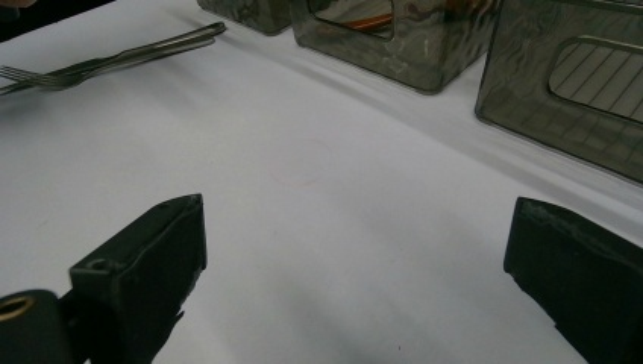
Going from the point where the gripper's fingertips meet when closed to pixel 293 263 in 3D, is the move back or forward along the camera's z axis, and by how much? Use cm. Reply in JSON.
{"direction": "forward", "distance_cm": 4.9}

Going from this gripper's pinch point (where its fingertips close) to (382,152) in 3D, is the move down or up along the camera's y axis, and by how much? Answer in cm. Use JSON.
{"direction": "up", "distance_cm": 2.4}

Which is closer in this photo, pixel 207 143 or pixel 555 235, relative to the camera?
pixel 555 235

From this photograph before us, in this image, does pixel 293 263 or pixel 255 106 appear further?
pixel 255 106

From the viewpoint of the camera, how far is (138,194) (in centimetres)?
20.9

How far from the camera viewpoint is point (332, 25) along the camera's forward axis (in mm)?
252

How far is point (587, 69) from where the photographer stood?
0.216m

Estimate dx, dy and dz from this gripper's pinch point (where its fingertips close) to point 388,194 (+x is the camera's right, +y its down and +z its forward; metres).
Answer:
(0.028, 0.001, 0.066)

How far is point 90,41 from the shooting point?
389 mm

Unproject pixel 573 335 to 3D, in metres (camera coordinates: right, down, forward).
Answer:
(0.050, 0.031, 0.065)

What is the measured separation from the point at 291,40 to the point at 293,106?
105 millimetres

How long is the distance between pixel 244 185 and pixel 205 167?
1.41 inches

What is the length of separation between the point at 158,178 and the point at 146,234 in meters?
0.166

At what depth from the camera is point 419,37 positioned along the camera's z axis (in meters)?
0.205

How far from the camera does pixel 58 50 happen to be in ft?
1.261

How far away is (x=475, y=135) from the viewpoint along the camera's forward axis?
0.196m

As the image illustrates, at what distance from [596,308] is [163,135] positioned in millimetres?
258

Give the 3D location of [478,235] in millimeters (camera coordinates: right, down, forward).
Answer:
(74, 25, 155)

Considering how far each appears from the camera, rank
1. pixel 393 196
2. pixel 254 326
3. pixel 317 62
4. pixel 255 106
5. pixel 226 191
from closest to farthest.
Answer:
pixel 254 326 < pixel 393 196 < pixel 226 191 < pixel 255 106 < pixel 317 62

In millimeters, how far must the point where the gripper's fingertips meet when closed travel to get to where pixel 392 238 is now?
59

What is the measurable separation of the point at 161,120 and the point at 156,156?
44 millimetres

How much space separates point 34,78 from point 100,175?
0.196 meters

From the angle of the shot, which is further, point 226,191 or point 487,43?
point 487,43

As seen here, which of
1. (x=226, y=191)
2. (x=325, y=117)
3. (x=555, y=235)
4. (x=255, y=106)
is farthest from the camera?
(x=255, y=106)

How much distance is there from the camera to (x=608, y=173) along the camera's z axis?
16.6 centimetres

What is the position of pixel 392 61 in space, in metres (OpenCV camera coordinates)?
(0.050, -0.085, 0.231)

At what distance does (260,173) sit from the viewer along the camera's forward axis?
8.06 inches
